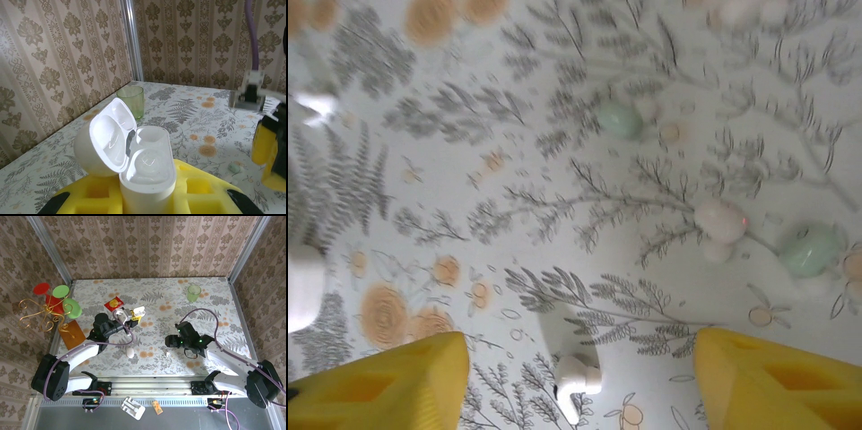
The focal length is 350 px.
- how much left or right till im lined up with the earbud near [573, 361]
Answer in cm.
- 0.3 cm left.
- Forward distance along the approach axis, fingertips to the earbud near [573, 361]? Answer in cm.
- Close to 5.1 cm.
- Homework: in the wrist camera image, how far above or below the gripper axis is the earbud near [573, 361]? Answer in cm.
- Roughly 6.2 cm down.
